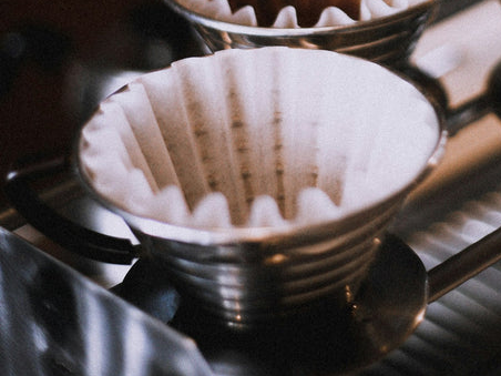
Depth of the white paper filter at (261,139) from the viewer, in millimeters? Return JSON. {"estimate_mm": 546}
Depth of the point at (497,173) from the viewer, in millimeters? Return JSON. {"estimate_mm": 670}
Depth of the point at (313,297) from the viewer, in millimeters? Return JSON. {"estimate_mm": 493}
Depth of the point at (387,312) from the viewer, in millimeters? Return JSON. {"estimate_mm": 511}
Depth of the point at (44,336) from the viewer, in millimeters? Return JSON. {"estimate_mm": 512}
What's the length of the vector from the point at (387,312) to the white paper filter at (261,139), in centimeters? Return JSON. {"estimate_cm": 7.2}
